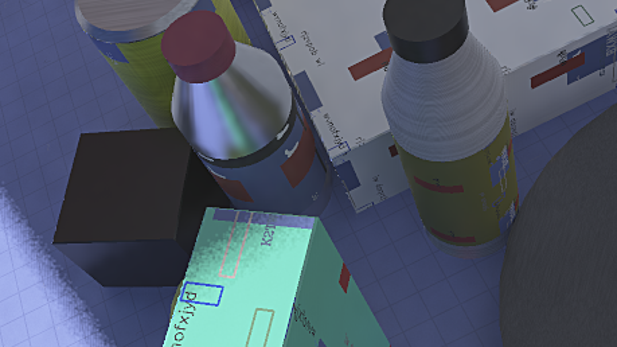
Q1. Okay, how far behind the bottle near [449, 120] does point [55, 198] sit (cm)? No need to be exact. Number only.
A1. 19

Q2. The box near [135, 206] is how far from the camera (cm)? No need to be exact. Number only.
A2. 44

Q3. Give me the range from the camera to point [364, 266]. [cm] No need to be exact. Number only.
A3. 45

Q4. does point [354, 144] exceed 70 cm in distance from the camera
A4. No

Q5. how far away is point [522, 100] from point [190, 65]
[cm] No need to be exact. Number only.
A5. 17

